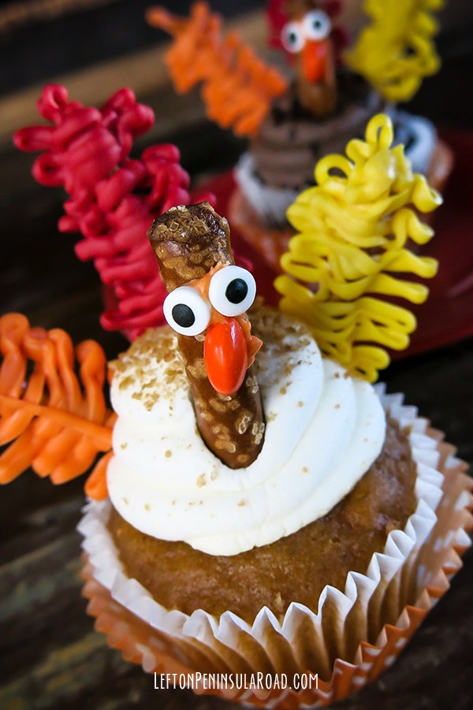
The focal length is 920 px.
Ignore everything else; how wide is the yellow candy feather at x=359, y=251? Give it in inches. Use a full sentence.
For the yellow candy feather at x=359, y=251, the width is 1.2 in.
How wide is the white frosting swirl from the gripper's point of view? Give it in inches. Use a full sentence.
The white frosting swirl is approximately 2.3 in in width.
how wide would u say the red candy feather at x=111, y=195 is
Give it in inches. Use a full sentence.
A gripper closing on the red candy feather at x=111, y=195 needs an opening of about 1.2 in.
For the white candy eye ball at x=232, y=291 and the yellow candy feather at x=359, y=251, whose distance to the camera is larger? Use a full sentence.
Seen from the camera, of the white candy eye ball at x=232, y=291 and the yellow candy feather at x=359, y=251 the further one is the yellow candy feather.
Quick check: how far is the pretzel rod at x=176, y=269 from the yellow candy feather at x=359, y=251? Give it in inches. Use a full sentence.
Taking depth into account, the pretzel rod at x=176, y=269 and the yellow candy feather at x=359, y=251 are 1.8 in apart.
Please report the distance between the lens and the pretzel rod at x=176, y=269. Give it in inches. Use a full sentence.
In camera coordinates, the pretzel rod at x=176, y=269 has a depth of 6.7 in.
